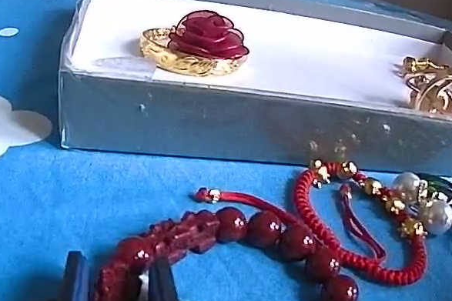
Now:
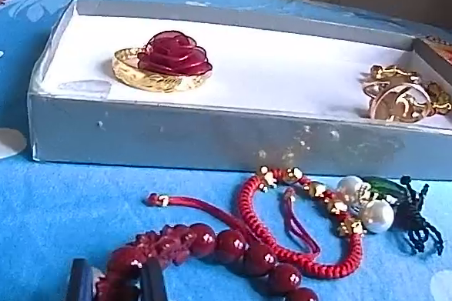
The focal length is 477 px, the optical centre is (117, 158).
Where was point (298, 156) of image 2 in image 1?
[350, 150]
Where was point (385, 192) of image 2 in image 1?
[440, 191]
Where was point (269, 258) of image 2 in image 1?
[334, 263]
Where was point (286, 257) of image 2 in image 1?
[351, 262]
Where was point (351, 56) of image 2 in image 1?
[382, 47]
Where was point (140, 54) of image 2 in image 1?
[170, 34]
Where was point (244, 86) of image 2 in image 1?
[277, 73]
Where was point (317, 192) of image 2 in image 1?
[374, 189]
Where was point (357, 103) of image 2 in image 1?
[396, 95]
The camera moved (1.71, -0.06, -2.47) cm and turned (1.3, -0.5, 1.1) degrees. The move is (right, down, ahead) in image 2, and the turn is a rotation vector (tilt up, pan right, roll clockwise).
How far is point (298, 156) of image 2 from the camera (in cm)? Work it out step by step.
In image 1: (350, 150)
Lens distortion: too large to triangulate
Depth ≈ 20.6 cm
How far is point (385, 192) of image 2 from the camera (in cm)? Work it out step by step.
In image 1: (440, 191)
Lens distortion: too large to triangulate
Depth ≈ 19.3 cm
